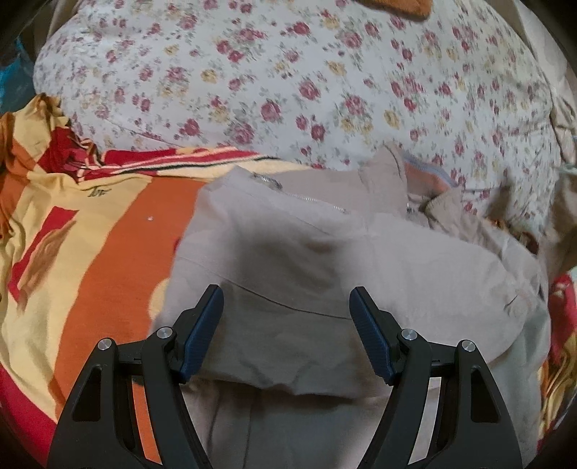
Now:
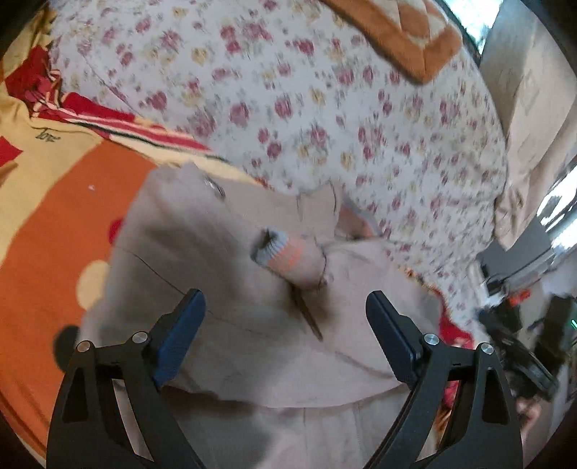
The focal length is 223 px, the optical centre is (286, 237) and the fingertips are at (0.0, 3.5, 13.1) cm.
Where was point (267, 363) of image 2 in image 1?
[348, 349]
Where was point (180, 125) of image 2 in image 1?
[220, 141]
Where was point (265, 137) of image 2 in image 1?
[304, 123]
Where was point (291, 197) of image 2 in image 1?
[353, 172]
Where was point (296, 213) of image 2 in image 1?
[362, 186]
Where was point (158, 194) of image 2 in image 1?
[211, 202]
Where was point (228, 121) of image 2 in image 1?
[263, 121]
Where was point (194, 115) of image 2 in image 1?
[229, 128]
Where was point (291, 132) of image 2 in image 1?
[327, 110]
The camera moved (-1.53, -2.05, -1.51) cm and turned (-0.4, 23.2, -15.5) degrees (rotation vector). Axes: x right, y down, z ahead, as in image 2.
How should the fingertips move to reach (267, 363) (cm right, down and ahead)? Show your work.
In image 1: (348, 349)
Lens distortion: too large to triangulate
Depth ≈ 14.3 cm
Right of the camera ≈ -1.4 cm
Down from the camera ≈ 9.1 cm
From the fingertips = (right, down, depth) - fingertips = (-1.4, 9.1, 14.3) - (0.0, 3.5, 13.1) = (-1.4, 5.6, 1.2) cm
If I closed now, would that point be between the fingertips? no
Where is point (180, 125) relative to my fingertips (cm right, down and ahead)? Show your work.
In image 1: (220, 141)
Lens distortion: too large to triangulate
Depth ≈ 23.6 cm
Right of the camera ≈ -13.6 cm
Down from the camera ≈ -14.4 cm
From the fingertips = (right, down, depth) - fingertips = (-13.6, -14.4, 23.6) - (0.0, 3.5, 13.1) = (-13.6, -17.9, 10.5) cm
If I closed now, would that point be between the fingertips? no
